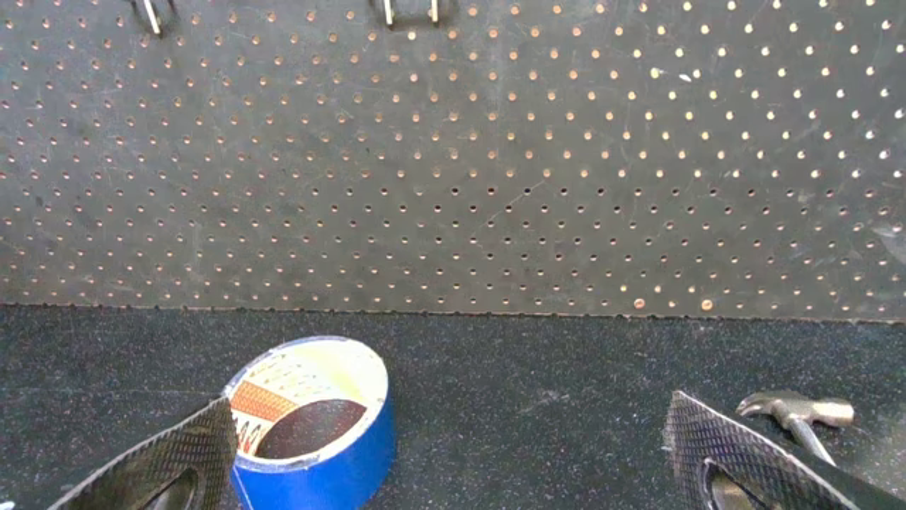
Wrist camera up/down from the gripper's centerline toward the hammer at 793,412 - Down.
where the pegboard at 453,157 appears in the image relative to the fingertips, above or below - Above.
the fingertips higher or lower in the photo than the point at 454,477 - Higher.
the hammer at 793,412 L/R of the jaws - Right.
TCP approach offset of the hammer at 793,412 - 12.0 centimeters.
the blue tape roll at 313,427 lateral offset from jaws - Left: 8.7 centimeters.
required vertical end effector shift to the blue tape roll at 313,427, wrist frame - Down: 15.1 centimeters.
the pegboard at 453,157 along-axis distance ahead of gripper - 24.0 centimeters.
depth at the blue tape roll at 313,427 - 28.4 centimeters.
